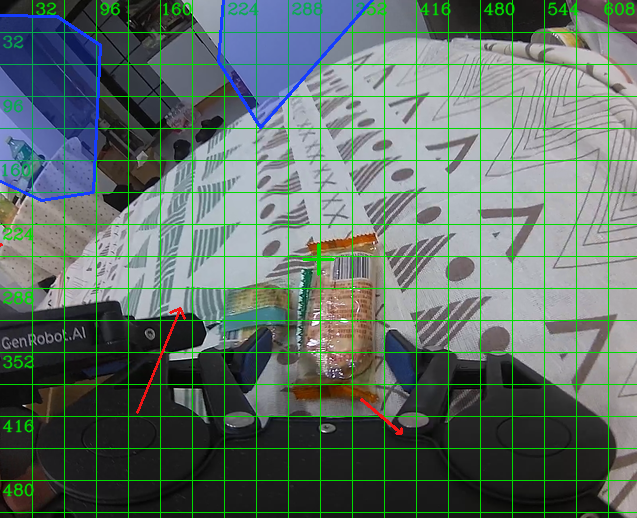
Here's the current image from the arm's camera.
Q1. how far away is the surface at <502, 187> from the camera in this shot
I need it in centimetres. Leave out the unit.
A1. 16.9

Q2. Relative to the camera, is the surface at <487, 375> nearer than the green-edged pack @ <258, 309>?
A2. yes

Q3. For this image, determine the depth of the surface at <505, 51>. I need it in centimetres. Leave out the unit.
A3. 20.9

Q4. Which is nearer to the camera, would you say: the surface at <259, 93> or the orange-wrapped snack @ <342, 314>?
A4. orange-wrapped snack @ <342, 314>

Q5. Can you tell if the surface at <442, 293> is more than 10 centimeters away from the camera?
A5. yes

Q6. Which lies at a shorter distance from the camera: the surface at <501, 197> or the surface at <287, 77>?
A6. surface at <501, 197>

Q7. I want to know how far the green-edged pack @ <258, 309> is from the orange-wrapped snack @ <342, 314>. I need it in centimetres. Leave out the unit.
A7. 6.4

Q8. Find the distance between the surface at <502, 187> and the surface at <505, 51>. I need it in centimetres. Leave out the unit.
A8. 18.8

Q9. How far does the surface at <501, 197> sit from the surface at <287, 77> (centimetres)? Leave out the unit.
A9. 134.6

